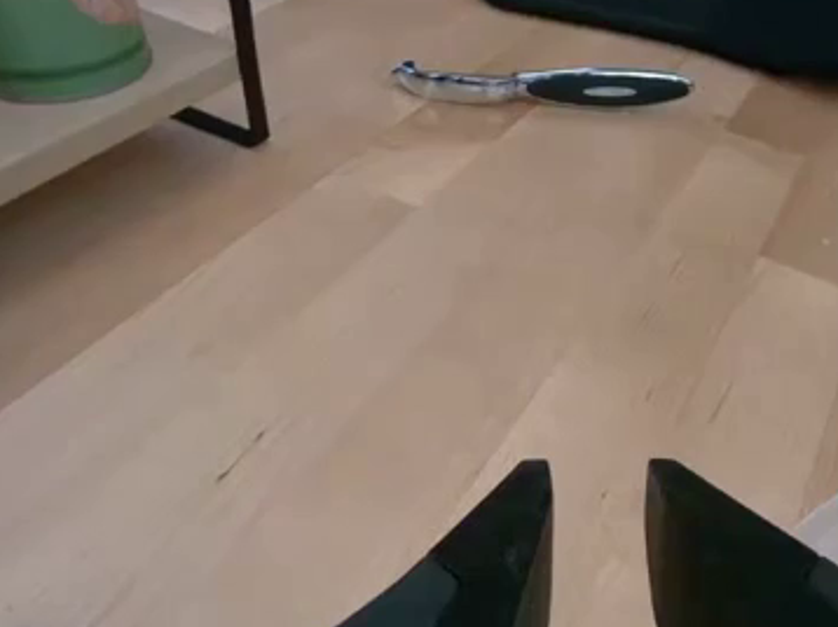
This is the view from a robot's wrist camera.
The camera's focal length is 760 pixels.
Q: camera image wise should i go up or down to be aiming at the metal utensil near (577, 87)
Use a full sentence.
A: Seen from the hand camera, aiming at the metal utensil near (577, 87) calls for a shift up.
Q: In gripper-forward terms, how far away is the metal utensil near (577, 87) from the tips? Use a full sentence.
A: Measured along the approach axis, the fingertips are short of the metal utensil near (577, 87) by 33.1 cm.
